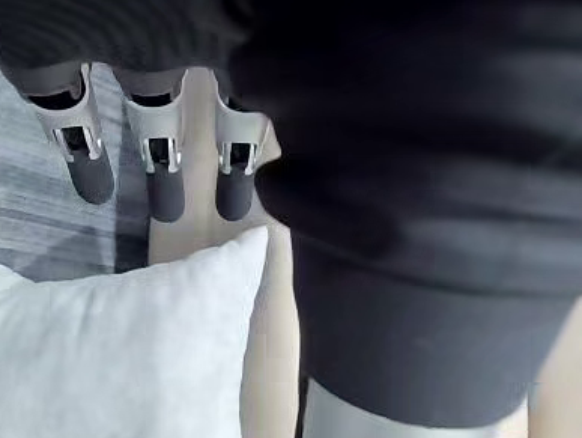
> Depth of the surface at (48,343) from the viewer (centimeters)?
46.0 centimeters
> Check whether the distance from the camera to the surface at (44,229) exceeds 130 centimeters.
no
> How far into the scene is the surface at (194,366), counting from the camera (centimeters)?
39.6 centimeters
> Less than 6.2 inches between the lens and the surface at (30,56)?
yes
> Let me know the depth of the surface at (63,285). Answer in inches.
19.5 inches
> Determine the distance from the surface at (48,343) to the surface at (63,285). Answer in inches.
2.7 inches
